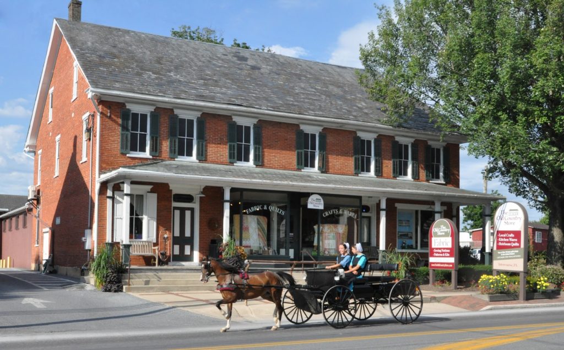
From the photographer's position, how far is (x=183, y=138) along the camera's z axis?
2533 centimetres

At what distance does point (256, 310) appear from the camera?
1728 centimetres

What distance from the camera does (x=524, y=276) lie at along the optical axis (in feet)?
68.4

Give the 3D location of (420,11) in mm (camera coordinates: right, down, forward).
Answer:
(5694, -6735, 26922)

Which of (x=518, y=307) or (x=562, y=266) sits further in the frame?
(x=562, y=266)

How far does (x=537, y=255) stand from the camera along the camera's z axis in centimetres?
3012

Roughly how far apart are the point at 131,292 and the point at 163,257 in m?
3.76

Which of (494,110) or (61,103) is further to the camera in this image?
(61,103)

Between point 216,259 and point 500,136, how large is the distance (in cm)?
1344

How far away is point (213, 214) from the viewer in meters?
25.5

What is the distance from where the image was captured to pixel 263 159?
26828 millimetres

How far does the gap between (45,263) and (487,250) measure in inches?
775

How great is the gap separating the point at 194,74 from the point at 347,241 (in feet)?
31.5

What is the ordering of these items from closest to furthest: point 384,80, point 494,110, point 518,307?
point 518,307 → point 494,110 → point 384,80

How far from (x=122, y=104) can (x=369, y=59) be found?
37.0 feet

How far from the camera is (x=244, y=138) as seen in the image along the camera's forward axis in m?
26.6

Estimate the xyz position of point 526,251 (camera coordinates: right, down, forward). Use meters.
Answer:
(7.81, 2.44, 20.94)

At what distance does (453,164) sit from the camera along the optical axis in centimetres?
3200

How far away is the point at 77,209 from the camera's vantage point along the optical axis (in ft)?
86.4

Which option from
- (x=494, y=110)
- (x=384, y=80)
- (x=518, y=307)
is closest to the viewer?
(x=518, y=307)

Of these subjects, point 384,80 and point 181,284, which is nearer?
point 181,284

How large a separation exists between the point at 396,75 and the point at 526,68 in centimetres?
573

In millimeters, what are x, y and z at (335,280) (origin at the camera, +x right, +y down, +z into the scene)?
(1150, 2260, 14031)
